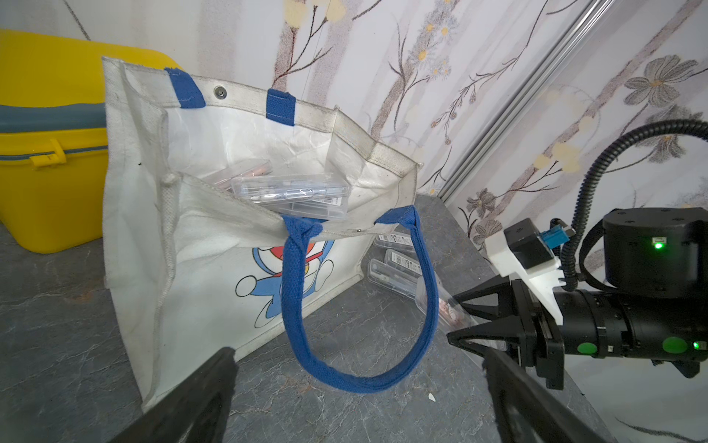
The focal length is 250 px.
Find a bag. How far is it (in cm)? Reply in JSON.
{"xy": [205, 270], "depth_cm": 20.0}
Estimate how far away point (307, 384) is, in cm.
29.8
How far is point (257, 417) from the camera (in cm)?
25.6
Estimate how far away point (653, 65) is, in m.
0.520
